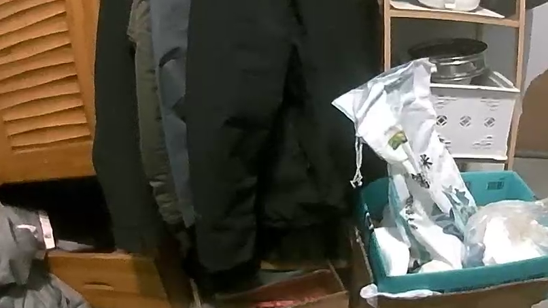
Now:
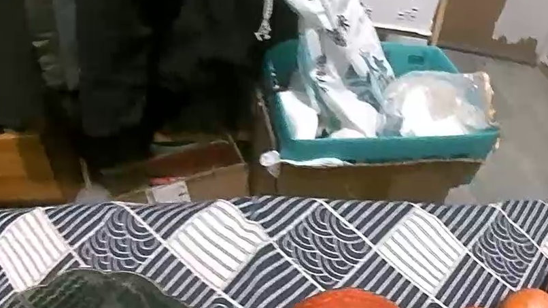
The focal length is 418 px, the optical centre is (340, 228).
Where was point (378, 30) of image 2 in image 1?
[458, 160]
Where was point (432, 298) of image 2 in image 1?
out of view
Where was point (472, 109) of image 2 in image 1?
[545, 232]
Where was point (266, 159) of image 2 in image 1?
[365, 292]
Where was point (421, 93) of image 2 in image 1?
[500, 222]
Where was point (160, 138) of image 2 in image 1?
[266, 266]
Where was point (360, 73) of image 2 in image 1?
[444, 209]
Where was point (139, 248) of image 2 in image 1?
out of view
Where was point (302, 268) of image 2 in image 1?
out of view
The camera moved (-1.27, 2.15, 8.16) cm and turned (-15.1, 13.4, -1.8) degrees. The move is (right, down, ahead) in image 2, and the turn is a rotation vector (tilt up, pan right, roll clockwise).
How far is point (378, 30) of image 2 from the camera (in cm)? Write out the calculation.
Same point in image 1: (458, 160)
Lens distortion: too large to triangulate
Depth by eye ~ 74.9 cm
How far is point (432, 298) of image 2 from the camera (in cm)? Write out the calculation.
Same point in image 1: out of view, so can't triangulate
Depth by eye ~ 39.8 cm
